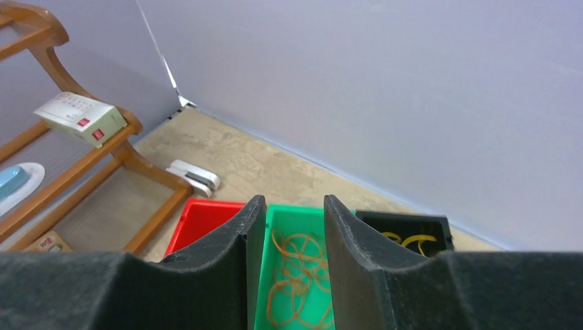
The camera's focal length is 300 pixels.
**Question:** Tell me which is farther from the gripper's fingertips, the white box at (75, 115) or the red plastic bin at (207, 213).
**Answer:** the white box

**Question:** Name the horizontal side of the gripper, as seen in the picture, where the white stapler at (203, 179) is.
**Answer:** left

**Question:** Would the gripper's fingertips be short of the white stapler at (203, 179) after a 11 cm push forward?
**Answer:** yes

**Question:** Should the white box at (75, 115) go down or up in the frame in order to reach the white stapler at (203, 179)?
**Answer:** down

